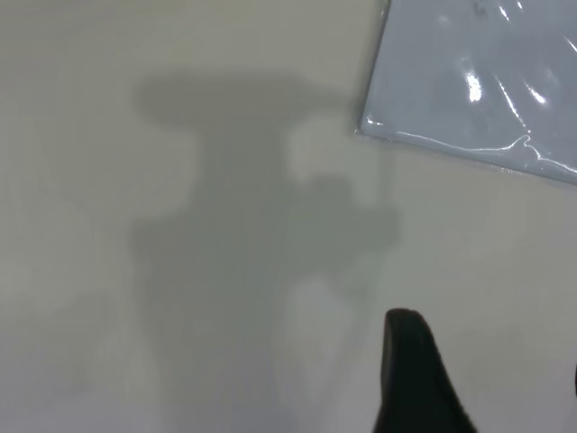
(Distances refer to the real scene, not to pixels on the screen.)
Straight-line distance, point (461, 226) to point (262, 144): 0.126 m.
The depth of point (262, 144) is 0.304 m.
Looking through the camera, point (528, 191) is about 0.327 m away.
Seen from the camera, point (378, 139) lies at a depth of 0.312 m.
